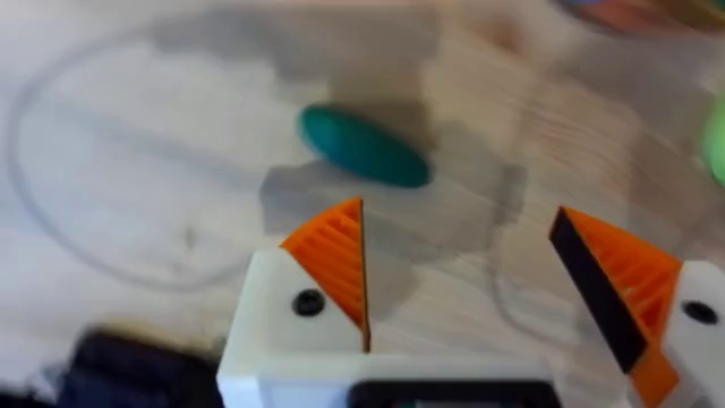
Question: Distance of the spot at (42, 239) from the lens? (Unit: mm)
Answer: 256

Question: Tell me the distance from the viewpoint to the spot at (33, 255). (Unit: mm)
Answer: 258

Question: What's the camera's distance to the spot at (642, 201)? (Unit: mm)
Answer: 319

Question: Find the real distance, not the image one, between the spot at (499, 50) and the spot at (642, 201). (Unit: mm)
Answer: 169

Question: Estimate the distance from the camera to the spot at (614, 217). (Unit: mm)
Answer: 319

